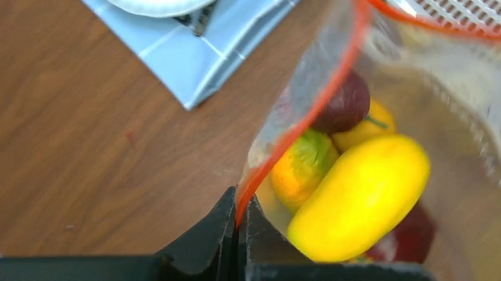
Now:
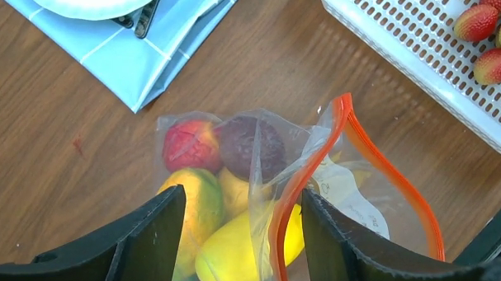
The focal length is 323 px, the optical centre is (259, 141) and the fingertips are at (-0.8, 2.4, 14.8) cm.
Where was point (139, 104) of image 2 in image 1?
[192, 101]
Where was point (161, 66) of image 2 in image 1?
[216, 65]
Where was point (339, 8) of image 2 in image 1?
[405, 12]
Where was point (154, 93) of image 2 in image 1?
[207, 92]
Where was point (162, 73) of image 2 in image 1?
[216, 73]
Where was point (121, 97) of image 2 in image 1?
[175, 93]
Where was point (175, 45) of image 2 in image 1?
[231, 45]
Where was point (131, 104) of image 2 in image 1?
[184, 101]
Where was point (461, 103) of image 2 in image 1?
out of view
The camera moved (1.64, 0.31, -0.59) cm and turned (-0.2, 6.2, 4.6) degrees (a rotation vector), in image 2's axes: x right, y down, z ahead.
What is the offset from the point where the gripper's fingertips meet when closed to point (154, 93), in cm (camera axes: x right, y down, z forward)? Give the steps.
In image 1: (207, 92)
Lens distortion: small, but there's too little parallax to triangulate reliably
Depth by eye ~ 36.4 cm
Right of the camera = (x - centre x) * depth / focal length = (154 - 259) * 36.4 / 323 = -11.8 cm
Down from the camera = (y - centre y) * depth / focal length = (93 - 141) * 36.4 / 323 = -5.4 cm
Offset = (right, down, depth) - fingertips = (-11.8, -5.4, 36.4) - (-0.8, 2.4, 14.8) = (-11.0, -7.8, 21.6) cm
If I closed now, would that point be between the fingertips? no
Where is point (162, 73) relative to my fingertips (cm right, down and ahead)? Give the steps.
In image 1: (216, 73)
Lens distortion: small, but there's too little parallax to triangulate reliably
Depth by eye ~ 36.7 cm
Right of the camera = (x - centre x) * depth / focal length = (162 - 259) * 36.7 / 323 = -11.0 cm
Down from the camera = (y - centre y) * depth / focal length = (73 - 141) * 36.7 / 323 = -7.7 cm
Offset = (right, down, depth) - fingertips = (-11.0, -7.7, 36.7) - (-0.8, 2.4, 14.8) = (-10.2, -10.1, 21.9) cm
If I closed now, would that point be between the fingertips? no
